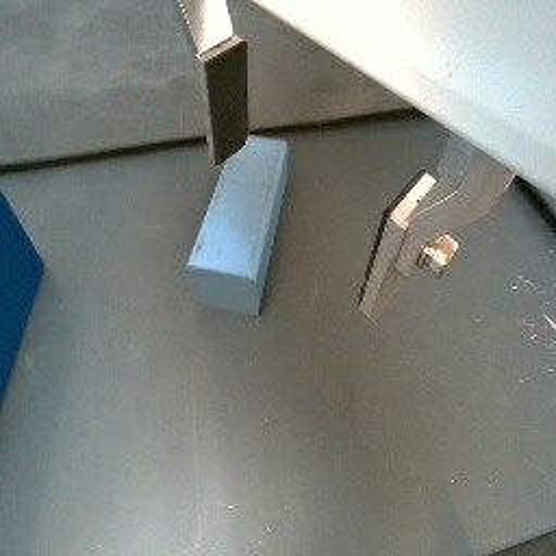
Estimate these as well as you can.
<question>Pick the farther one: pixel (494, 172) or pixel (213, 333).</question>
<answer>pixel (213, 333)</answer>
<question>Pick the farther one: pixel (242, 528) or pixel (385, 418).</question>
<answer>pixel (385, 418)</answer>
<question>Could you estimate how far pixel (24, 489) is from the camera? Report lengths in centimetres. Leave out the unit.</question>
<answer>15.4</answer>
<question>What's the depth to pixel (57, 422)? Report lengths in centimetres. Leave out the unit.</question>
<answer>16.9</answer>
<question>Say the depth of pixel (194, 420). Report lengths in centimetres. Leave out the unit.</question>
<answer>17.0</answer>
